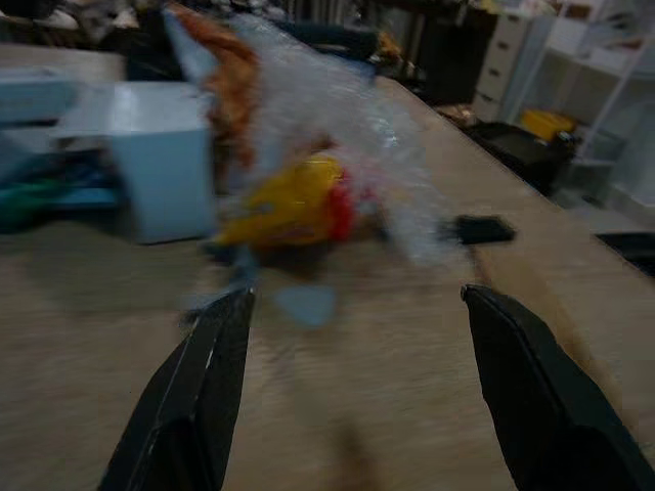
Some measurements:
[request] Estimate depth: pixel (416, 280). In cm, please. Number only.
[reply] 21.2
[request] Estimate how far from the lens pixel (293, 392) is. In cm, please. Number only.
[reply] 15.5
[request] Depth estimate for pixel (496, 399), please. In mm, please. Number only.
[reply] 90
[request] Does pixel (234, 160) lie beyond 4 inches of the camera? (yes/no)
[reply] Yes.
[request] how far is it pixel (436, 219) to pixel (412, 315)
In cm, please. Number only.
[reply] 6.4
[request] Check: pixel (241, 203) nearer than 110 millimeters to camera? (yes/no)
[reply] No.
